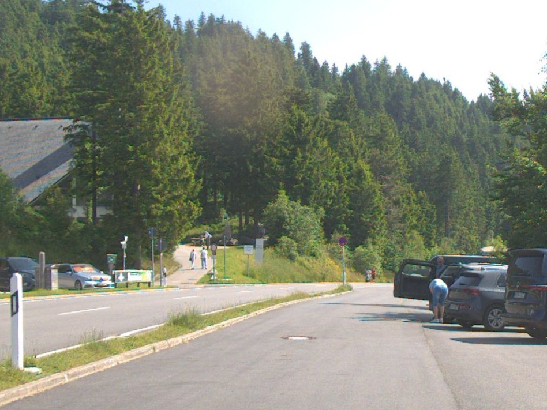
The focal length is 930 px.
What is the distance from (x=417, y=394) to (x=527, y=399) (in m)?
1.25

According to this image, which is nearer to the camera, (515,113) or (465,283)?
(465,283)

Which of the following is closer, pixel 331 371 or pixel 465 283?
pixel 331 371

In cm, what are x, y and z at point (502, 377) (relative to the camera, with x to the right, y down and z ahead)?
(308, 221, 1222)

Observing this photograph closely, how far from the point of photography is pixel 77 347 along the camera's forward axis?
52.9 feet

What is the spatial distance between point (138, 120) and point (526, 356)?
58.2m

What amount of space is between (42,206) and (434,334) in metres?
60.6

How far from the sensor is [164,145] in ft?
227

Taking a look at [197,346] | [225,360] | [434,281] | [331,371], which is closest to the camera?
[331,371]

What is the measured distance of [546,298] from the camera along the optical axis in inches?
722

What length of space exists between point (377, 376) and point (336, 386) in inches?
42.5

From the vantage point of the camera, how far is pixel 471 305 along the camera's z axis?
21.9m

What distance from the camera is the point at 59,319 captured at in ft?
76.5

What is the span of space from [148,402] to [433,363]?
5267mm

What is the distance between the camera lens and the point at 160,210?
69013mm

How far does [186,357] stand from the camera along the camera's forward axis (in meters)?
15.0

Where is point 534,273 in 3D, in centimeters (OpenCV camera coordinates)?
(537, 134, 1880)

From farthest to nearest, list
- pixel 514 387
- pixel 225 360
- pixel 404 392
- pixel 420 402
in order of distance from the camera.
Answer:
pixel 225 360 → pixel 514 387 → pixel 404 392 → pixel 420 402

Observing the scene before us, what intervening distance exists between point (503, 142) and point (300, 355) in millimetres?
26935

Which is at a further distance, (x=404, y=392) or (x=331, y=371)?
(x=331, y=371)

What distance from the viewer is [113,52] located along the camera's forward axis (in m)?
71.8

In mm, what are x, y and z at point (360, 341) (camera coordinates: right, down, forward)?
(1708, 2580, 18366)

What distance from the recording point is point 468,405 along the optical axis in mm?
9580
